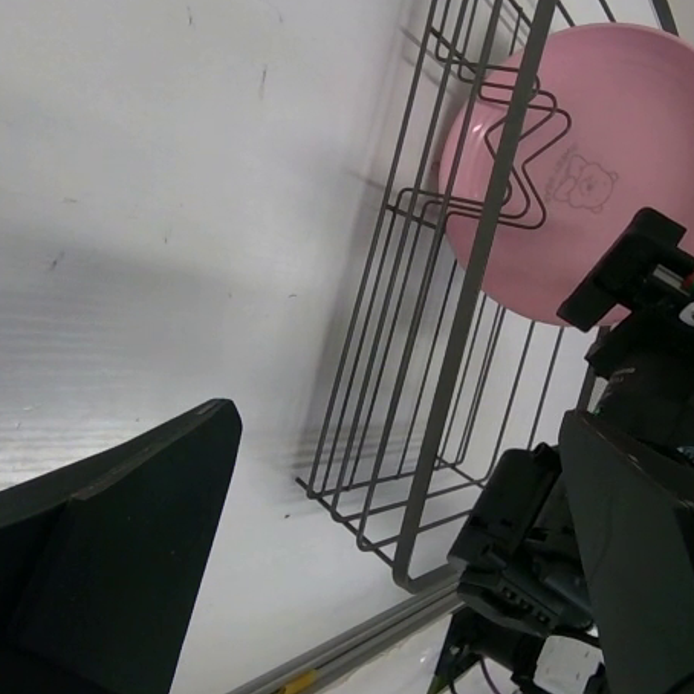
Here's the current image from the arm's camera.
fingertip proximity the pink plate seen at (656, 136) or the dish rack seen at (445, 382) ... dish rack
